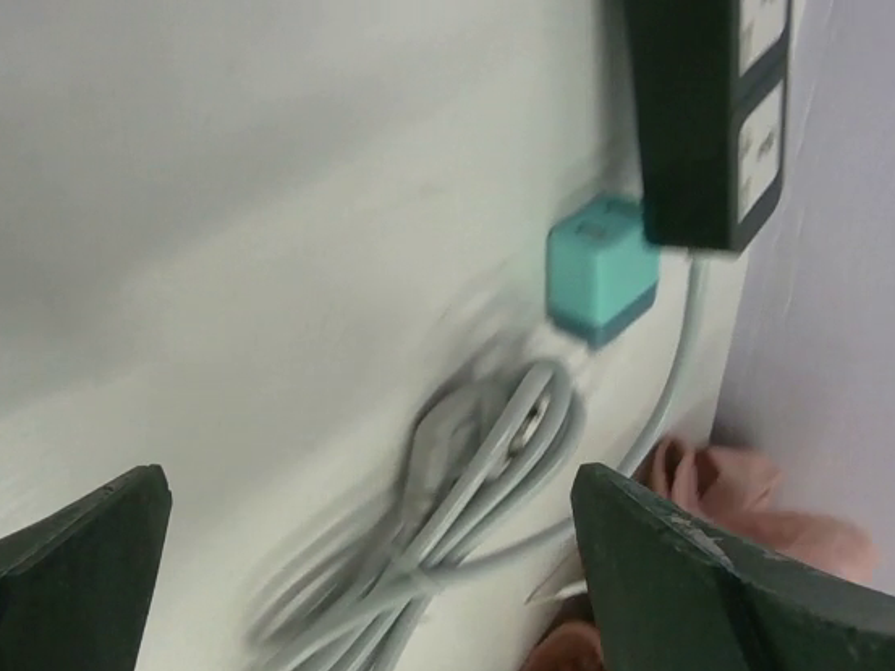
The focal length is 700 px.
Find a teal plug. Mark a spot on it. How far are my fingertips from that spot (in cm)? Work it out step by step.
Where the fingertips would meet: pixel (369, 478), depth ~ 14.9 cm
Teal plug: pixel (602, 257), depth ~ 24.8 cm
Forward = object depth - fingertip depth = 24.8 - 14.9 = 9.9 cm
Right of the fingertips ~ 8.2 cm
Down from the fingertips ~ -6.6 cm
Total distance = sqrt(forward**2 + right**2 + down**2) = sqrt(9.9**2 + 8.2**2 + (-6.6)**2) = 14.5 cm
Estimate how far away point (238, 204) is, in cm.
17.0
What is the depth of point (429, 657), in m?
0.355
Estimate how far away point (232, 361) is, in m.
0.189
